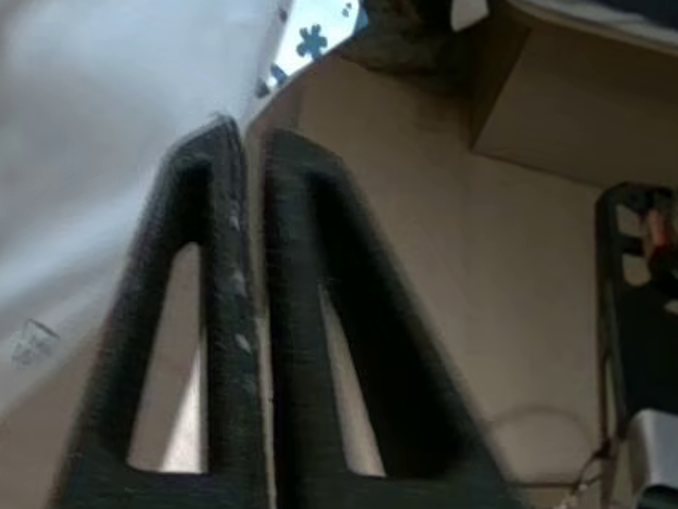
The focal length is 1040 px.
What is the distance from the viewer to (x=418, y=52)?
1.840 metres

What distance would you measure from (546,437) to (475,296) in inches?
9.05

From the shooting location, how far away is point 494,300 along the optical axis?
4.991ft

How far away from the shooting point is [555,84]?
63.42 inches

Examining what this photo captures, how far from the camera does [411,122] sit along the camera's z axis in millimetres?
1747

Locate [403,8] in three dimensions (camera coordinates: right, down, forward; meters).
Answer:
(0.110, -0.445, 1.901)

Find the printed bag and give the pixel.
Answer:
[83, 84]

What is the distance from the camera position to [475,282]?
5.038ft

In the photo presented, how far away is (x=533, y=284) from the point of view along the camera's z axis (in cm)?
156.6

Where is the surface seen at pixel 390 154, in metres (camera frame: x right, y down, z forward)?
(0.075, -0.159, 1.672)

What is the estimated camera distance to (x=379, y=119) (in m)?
1.730

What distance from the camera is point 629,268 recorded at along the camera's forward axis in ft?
2.475
